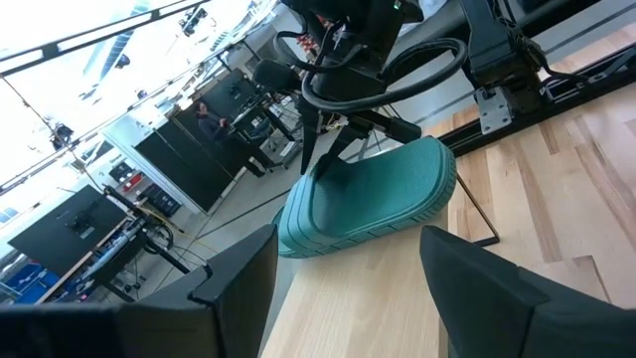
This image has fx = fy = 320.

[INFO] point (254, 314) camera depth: 7.9 cm
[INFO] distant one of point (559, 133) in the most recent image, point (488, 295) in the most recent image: point (559, 133) in the most recent image
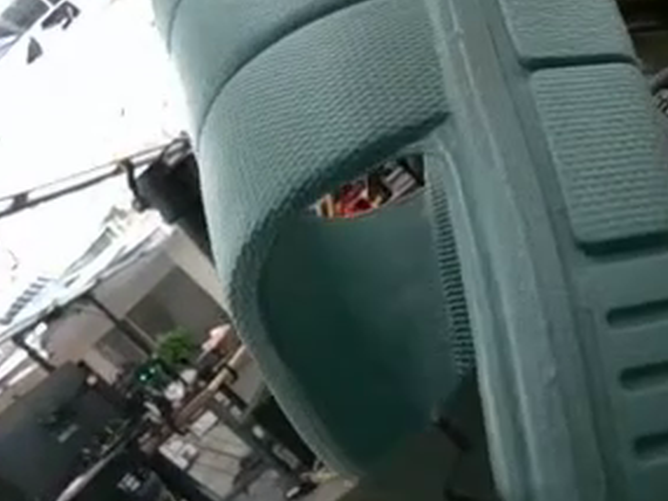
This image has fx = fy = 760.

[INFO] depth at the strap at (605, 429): 6.2 cm
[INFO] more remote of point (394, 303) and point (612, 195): point (394, 303)
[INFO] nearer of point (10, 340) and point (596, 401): point (596, 401)
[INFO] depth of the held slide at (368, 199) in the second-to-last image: 33.8 cm
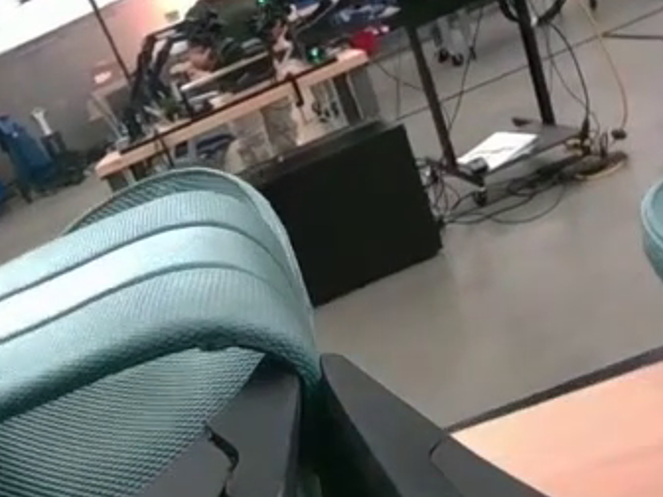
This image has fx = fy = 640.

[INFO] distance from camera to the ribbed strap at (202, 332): 9.4 cm
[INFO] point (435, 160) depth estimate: 314.1 cm
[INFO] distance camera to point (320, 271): 254.1 cm
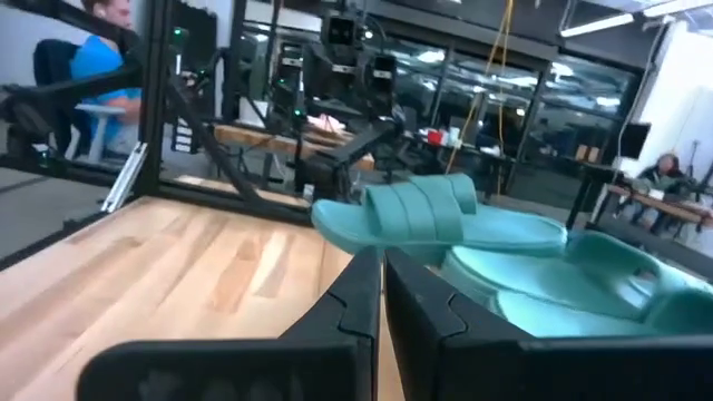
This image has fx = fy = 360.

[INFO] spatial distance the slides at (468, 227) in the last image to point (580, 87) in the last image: 505.1 cm
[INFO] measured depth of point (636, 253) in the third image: 215.3 cm
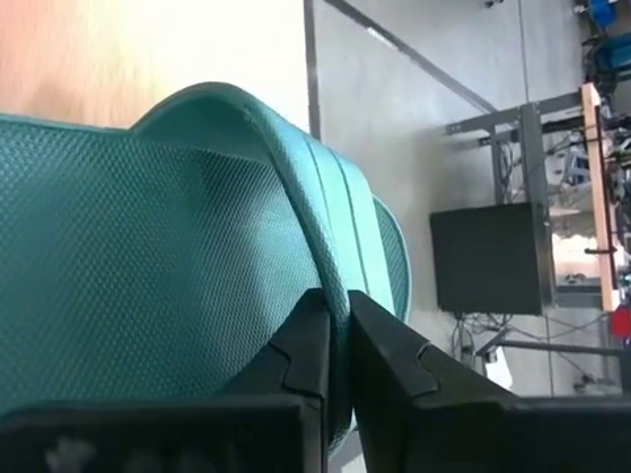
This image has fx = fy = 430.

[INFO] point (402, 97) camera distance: 234.3 cm
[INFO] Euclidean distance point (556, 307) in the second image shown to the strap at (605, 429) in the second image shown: 1.1 cm
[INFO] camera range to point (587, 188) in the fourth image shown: 372.7 cm
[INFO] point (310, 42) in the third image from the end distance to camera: 293.9 cm
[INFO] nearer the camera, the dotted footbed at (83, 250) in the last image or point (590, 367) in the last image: the dotted footbed at (83, 250) in the last image
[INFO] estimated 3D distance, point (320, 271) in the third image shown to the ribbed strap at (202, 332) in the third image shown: 244.9 cm
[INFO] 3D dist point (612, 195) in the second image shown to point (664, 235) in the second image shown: 0.6 cm
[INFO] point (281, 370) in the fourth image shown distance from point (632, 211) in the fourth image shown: 401.7 cm
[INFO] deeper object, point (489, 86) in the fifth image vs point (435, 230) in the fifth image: point (489, 86) in the fifth image
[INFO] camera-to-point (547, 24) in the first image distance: 70.4 cm
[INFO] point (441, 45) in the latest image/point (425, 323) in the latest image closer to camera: point (425, 323) in the latest image
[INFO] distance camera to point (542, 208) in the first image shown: 40.7 cm
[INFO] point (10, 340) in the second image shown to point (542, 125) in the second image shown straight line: 482.6 cm
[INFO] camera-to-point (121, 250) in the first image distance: 261.0 cm
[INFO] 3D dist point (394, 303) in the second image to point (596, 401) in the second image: 10.1 cm
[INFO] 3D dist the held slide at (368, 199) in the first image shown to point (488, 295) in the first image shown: 26.8 cm
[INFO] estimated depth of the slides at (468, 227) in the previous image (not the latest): 35.2 cm
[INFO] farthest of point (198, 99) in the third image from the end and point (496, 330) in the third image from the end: point (198, 99) in the third image from the end
